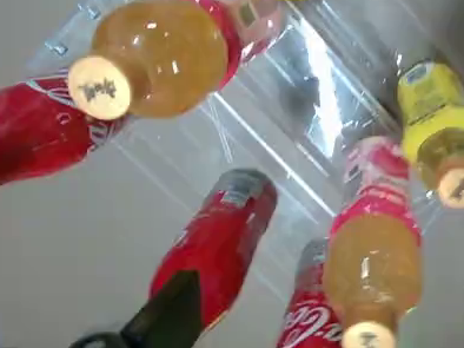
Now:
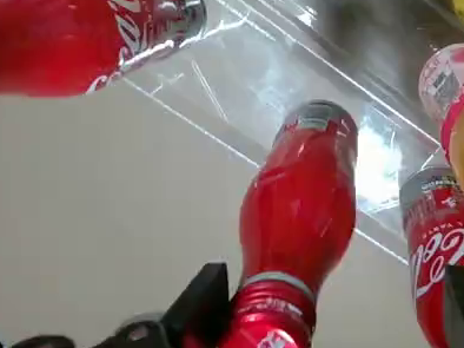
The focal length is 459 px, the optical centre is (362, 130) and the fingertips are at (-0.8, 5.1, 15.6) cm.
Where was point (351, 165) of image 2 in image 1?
[256, 238]
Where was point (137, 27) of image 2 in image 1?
[106, 128]
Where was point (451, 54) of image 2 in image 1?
[372, 149]
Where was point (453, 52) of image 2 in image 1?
[374, 147]
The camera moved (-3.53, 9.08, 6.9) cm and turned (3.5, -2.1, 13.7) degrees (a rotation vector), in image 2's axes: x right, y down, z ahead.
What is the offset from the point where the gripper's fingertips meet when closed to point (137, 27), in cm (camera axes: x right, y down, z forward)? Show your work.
Match in image 1: (106, 128)
Lens distortion: small
With the camera's turn undone = (106, 128) rotated by (-3.5, 2.1, -13.7) degrees = (136, 214)
Shift in y = 214 - 27 = 187 px
Pixels from centre = 214 - 130 = 84 px
Depth = (focal length * move down - pixels from centre * move ahead) / shift = (459 * 9.08 - 84 * 6.9) / 187 = (4167.72 - 579.6) / 187 = 3588.12 / 187 = 19.2 cm
Right of the camera = (x - centre x) * depth / focal length = (137 - 362) * 19.2 / 459 = -9.4 cm
Down from the camera = (y - centre y) * depth / focal length = (27 - 130) * 19.2 / 459 = -4.3 cm
From the fingertips = (right, down, depth) - fingertips = (-9.4, -4.3, 19.2) - (-0.8, 5.1, 15.6) = (-8.6, -9.4, 3.6) cm
If I closed now, would that point be between the fingertips? no
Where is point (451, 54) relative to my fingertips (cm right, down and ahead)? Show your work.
Match in image 1: (372, 149)
Lens distortion: small
With the camera's turn undone = (372, 149) rotated by (-3.5, 2.1, -13.7) degrees = (396, 172)
Shift in y = 172 - 54 = 118 px
Pixels from centre = 172 - 130 = 42 px
Depth = (focal length * move down - pixels from centre * move ahead) / shift = (459 * 9.08 - 42 * 6.9) / 118 = (4167.72 - 289.8) / 118 = 3877.92 / 118 = 32.9 cm
Right of the camera = (x - centre x) * depth / focal length = (451 - 362) * 32.9 / 459 = 6.4 cm
Down from the camera = (y - centre y) * depth / focal length = (54 - 130) * 32.9 / 459 = -5.4 cm
From the fingertips = (right, down, depth) - fingertips = (6.4, -5.4, 32.9) - (-0.8, 5.1, 15.6) = (7.2, -10.5, 17.3) cm
If I closed now, would that point be between the fingertips? no
